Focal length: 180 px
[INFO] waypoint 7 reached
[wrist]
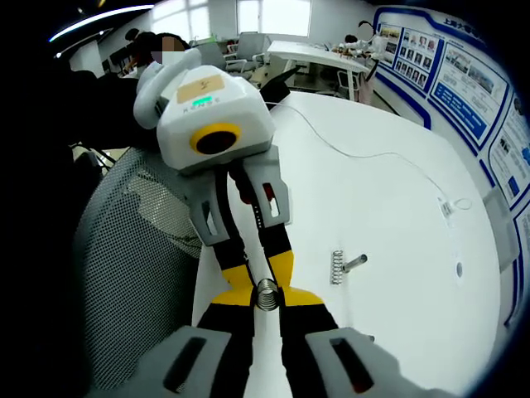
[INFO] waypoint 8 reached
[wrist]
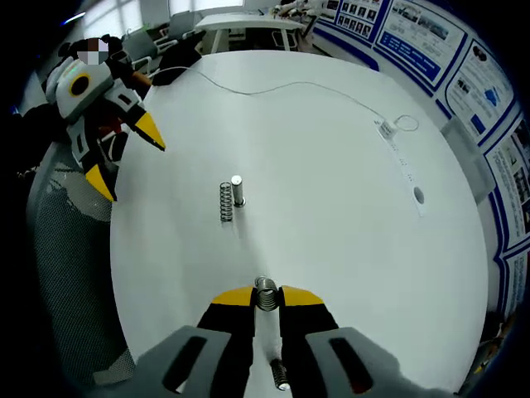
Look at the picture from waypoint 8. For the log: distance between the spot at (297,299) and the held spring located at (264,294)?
approx. 3.3 cm
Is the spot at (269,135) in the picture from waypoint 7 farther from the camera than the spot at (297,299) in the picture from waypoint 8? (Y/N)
Y
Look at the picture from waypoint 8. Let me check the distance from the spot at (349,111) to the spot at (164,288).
approx. 49.8 cm
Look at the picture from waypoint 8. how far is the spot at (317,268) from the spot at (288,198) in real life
approx. 10.2 cm
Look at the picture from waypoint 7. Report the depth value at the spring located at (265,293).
approx. 11.0 cm
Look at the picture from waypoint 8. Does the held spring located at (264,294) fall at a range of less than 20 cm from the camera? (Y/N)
Y
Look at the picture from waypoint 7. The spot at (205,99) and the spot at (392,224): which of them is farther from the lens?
the spot at (392,224)
